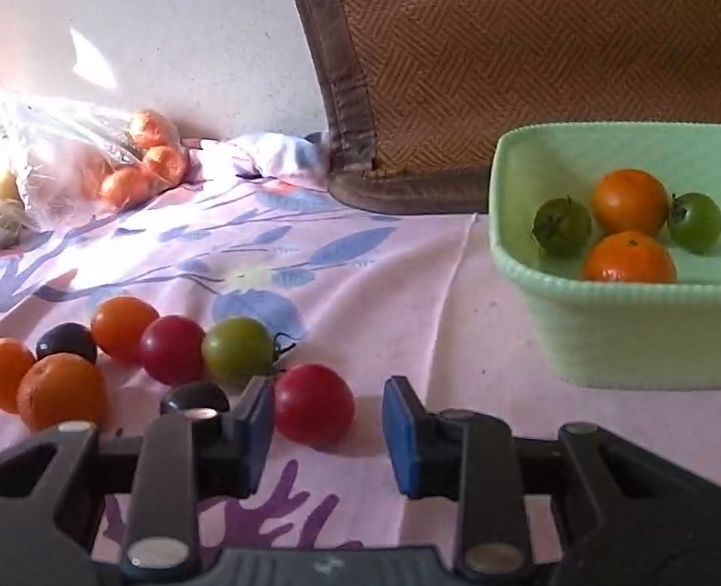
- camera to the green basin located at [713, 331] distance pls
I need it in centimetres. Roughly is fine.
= 15
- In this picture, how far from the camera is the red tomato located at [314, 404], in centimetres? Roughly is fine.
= 18
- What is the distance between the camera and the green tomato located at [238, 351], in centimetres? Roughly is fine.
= 21
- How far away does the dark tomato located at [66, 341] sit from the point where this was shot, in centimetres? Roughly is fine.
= 22
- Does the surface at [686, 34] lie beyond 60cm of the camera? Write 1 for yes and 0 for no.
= 0
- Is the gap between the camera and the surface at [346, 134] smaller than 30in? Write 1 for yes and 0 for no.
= 1
